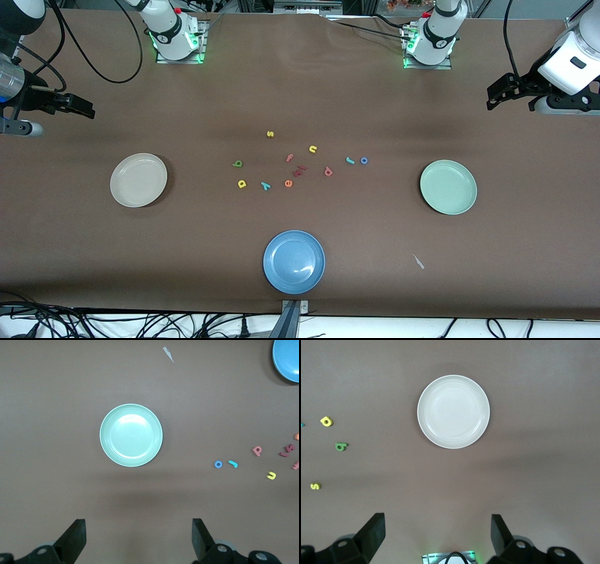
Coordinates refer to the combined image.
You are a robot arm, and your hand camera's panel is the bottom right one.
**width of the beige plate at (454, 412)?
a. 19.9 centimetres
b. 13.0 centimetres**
a

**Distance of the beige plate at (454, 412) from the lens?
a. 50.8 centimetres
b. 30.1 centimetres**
a

